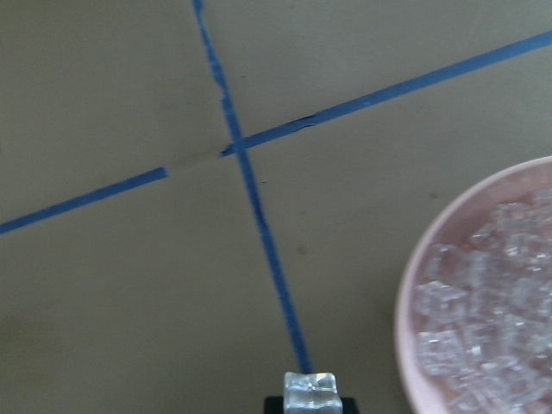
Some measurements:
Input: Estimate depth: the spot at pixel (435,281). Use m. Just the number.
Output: 0.277
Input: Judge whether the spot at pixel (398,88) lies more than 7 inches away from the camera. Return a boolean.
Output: true
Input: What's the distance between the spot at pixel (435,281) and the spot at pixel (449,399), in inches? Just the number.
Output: 3.2
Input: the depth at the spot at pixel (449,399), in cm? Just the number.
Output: 27.5
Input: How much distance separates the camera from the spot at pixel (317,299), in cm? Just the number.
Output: 33.0
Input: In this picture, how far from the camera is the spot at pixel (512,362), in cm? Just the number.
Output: 26.6
